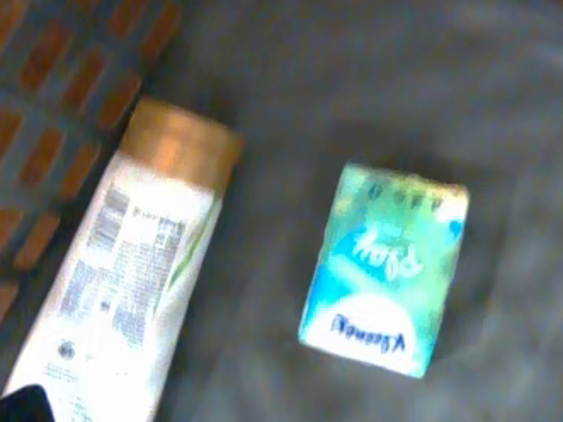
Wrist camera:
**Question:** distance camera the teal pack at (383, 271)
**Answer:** around 21.5 cm

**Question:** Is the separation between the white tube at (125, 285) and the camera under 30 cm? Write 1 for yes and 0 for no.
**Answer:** 1

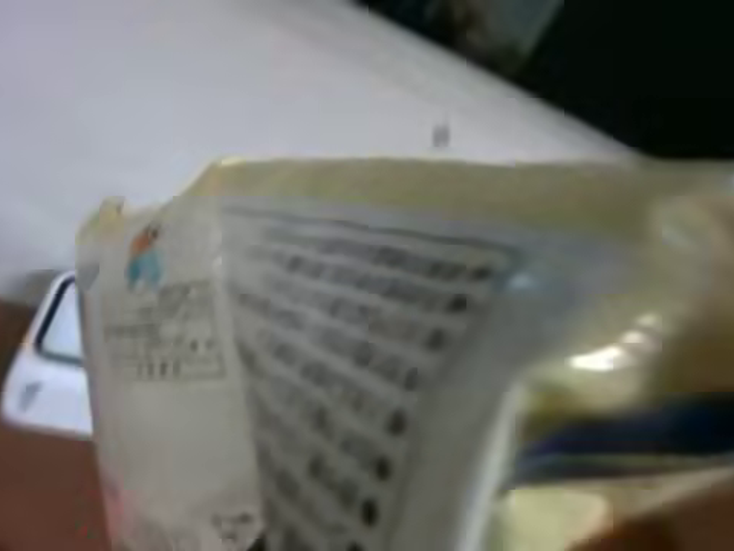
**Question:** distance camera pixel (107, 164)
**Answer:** around 45.4 cm

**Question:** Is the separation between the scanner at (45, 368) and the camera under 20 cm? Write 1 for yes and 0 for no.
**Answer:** 0

